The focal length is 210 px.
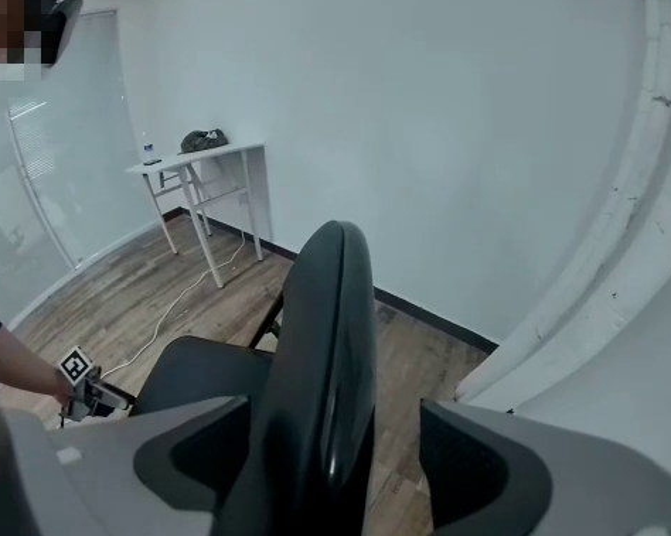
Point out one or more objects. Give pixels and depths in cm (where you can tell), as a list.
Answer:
- small white table (201, 157): 90.1 cm
- backrest (316, 405)

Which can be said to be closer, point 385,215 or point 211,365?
point 211,365

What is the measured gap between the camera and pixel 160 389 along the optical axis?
376 millimetres

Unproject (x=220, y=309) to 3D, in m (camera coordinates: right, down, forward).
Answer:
(-0.689, 0.233, 1.164)

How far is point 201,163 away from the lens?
1534mm

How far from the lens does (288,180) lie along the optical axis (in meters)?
1.20

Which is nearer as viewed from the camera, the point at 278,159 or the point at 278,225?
the point at 278,159

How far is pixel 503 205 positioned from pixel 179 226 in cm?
283.4

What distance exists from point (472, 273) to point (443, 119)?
2.097 ft

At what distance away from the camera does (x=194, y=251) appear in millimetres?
1712

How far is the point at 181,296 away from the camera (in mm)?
1247

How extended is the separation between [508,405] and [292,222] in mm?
1395

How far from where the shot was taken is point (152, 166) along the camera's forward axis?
0.94 meters

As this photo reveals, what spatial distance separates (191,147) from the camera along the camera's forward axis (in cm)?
114.1

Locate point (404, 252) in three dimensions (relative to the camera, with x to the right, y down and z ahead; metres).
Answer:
(0.335, -0.080, 1.030)

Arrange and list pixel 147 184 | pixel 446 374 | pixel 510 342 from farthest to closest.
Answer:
pixel 147 184 → pixel 446 374 → pixel 510 342

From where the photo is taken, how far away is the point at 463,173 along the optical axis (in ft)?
2.36

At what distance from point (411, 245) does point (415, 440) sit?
0.85 metres
